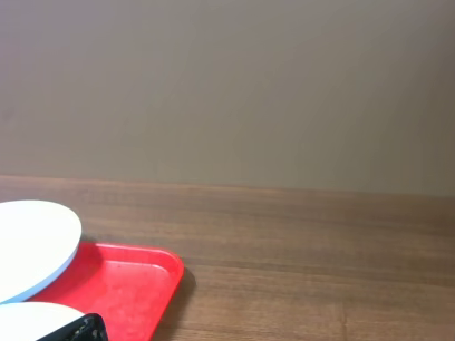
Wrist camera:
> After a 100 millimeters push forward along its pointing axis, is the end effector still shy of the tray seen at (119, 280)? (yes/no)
Yes
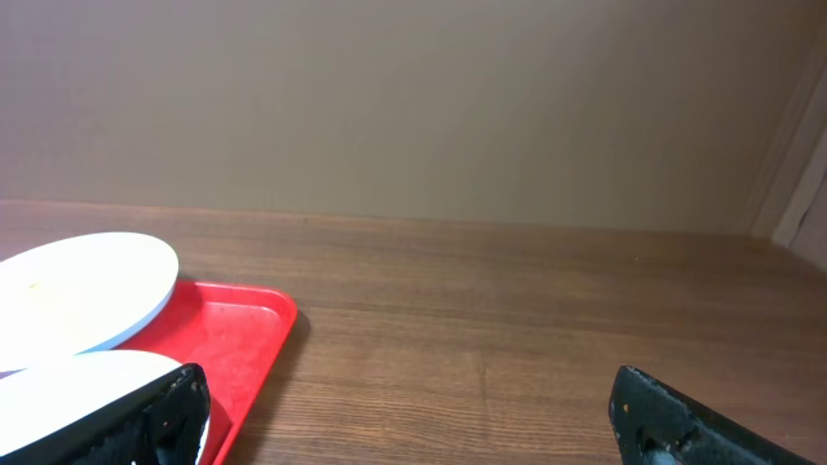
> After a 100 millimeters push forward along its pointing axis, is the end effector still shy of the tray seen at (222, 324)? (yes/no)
Yes
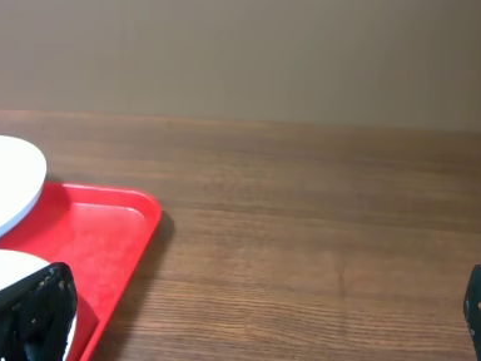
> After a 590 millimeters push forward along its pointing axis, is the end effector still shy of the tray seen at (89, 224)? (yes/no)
No
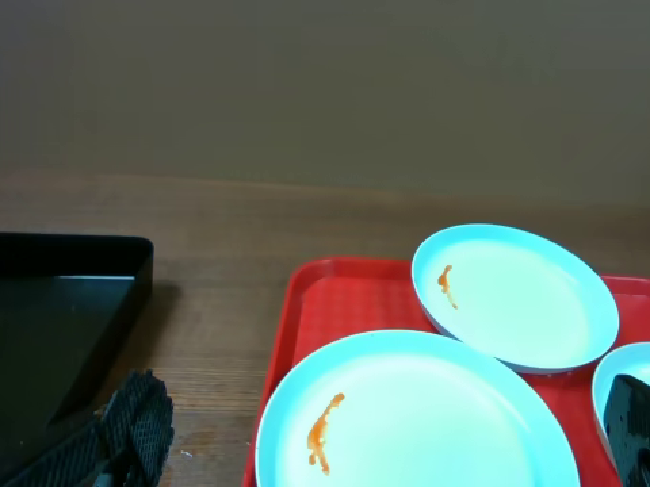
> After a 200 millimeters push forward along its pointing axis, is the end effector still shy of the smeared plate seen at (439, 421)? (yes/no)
No
